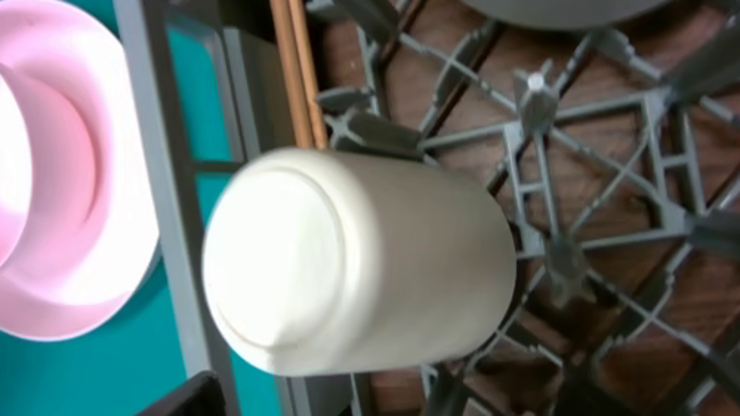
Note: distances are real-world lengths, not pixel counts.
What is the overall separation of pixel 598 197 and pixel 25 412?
0.36 m

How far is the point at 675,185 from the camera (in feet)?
0.58

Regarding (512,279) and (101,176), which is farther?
(101,176)

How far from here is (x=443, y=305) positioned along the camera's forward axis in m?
0.13

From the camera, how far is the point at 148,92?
14.5 cm

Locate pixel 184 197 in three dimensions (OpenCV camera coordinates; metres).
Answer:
(-0.055, -0.003, 0.146)

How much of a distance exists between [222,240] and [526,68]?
147 mm

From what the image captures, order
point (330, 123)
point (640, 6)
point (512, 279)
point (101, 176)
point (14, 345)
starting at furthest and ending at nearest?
point (14, 345) > point (101, 176) > point (330, 123) > point (512, 279) > point (640, 6)

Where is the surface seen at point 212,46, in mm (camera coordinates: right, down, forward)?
(-58, -60, 182)

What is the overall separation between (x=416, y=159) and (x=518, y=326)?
3.24 inches

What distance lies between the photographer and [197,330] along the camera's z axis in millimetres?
143

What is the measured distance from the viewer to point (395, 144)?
16.6 centimetres

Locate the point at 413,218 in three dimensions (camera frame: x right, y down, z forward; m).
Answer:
(0.011, 0.003, 0.123)

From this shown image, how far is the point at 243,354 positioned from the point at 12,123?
0.27 meters

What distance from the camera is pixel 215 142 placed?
0.836ft

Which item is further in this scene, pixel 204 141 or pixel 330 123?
pixel 204 141

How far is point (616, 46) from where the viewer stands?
168mm

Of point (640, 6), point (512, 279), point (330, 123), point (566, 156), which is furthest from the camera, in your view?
point (330, 123)

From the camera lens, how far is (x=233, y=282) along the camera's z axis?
12.2cm

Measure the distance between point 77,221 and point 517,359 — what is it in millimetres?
242

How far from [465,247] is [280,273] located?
5.7 cm

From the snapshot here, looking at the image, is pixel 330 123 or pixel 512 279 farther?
pixel 330 123

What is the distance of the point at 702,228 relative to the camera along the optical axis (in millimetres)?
161
